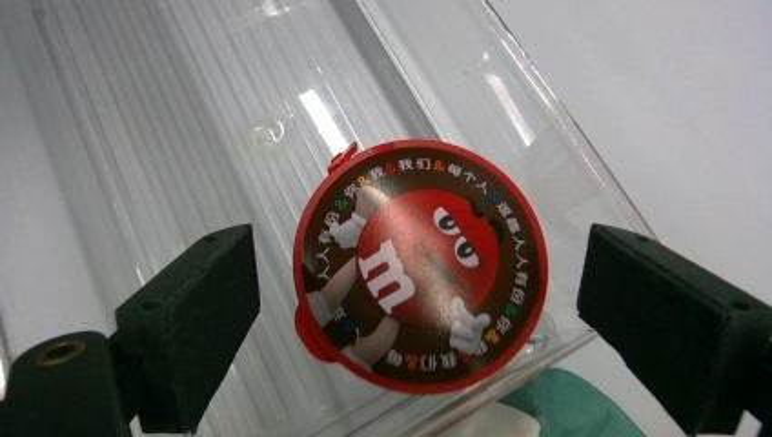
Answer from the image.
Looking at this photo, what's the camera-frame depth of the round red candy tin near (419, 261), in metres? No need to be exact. 0.10 metres.
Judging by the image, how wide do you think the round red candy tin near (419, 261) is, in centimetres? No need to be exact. 6 centimetres.
